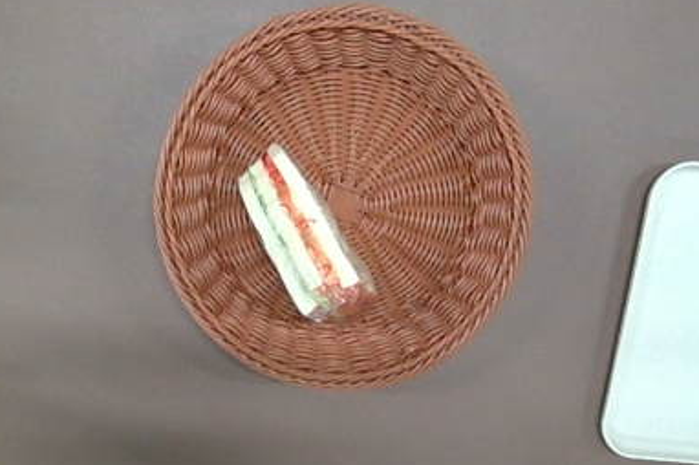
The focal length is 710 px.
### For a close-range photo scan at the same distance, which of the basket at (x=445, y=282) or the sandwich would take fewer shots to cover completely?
the sandwich

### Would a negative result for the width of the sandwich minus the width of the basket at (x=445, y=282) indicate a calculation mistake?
no

